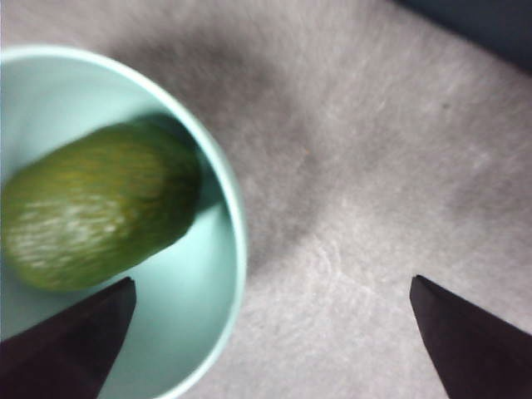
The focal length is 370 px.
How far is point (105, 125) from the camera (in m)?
0.14
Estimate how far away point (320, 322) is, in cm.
17.2
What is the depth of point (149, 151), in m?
0.13
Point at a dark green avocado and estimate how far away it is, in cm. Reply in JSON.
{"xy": [100, 215], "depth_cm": 12.1}
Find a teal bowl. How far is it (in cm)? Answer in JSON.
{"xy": [234, 225], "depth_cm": 11.2}
